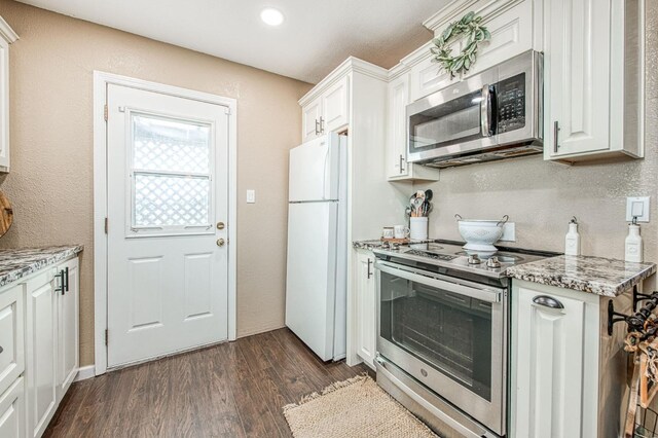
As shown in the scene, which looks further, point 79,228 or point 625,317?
point 79,228

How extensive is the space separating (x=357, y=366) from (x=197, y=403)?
1.07 meters

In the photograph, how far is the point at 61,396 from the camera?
1.62 m

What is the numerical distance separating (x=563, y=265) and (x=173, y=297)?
97.9 inches

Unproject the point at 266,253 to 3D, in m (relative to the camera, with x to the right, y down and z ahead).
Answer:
(-0.58, 0.32, 2.67)

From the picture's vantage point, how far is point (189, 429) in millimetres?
1504

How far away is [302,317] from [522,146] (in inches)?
75.9

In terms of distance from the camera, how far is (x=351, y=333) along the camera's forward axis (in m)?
2.12

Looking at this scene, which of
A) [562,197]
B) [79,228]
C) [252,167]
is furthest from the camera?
[252,167]

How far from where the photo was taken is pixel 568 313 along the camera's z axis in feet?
3.33

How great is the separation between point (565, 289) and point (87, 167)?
9.01ft

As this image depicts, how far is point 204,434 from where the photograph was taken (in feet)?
4.82

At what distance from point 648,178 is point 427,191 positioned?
1.19 m

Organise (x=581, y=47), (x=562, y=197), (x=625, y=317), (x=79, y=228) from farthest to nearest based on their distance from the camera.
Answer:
(x=79, y=228) → (x=562, y=197) → (x=581, y=47) → (x=625, y=317)

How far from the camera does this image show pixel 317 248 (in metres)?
2.20

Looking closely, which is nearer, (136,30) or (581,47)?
(581,47)

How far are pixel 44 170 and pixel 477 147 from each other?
8.77 ft

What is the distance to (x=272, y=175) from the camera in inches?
106

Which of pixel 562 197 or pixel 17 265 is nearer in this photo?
pixel 17 265

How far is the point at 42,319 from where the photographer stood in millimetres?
1384

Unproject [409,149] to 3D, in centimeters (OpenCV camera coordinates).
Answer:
(56, -48, 200)

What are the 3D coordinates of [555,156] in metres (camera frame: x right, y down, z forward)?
(1.04, -0.29, 1.32)

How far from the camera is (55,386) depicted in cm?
152
